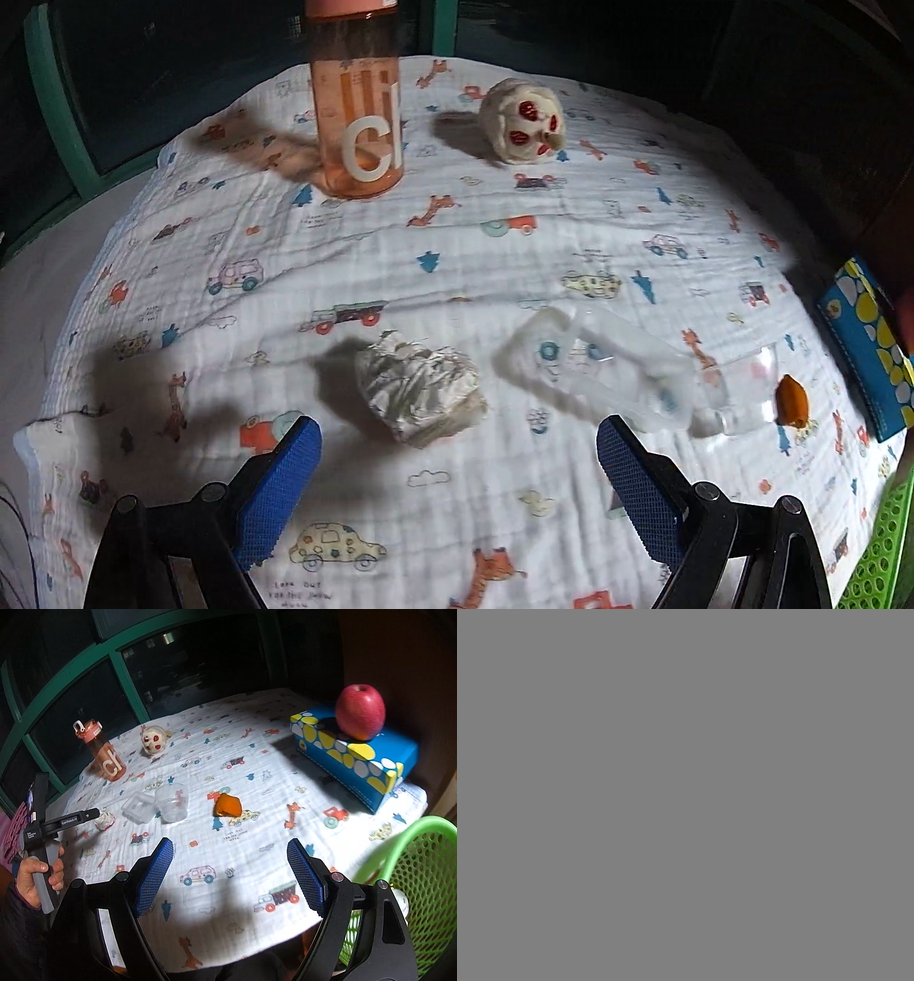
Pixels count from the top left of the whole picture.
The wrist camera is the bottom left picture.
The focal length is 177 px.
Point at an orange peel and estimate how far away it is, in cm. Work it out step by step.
Pixel: (228, 805)
Endpoints: (215, 802), (242, 812)
Size in the image = √((242 - 215)² + (812 - 802)²) = 29 px
Real size ≈ 4.8 cm
Distance = focal length · real size / size in the image = 177 · 4.8 / 29 = 29.3 cm
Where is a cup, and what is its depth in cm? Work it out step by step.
Pixel: (172, 802)
Endpoints: (157, 806), (188, 799)
Size in the image = √((188 - 157)² + (806 - 799)²) = 32 px
Real size ≈ 6.2 cm
Distance = focal length · real size / size in the image = 177 · 6.2 / 32 = 34.3 cm
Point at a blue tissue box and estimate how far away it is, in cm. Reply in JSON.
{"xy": [354, 755], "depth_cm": 19.8}
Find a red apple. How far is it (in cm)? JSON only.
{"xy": [360, 712], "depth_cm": 16.9}
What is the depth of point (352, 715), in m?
0.18
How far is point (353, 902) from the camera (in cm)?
4.9
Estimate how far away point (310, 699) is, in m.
0.56
